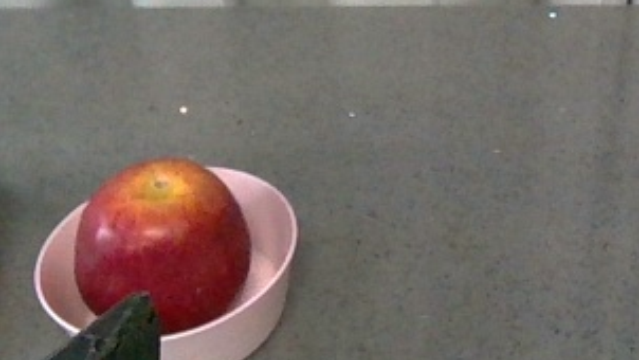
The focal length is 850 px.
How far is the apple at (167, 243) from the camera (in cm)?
37.6
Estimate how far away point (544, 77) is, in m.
0.618
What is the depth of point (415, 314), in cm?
41.7
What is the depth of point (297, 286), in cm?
43.3
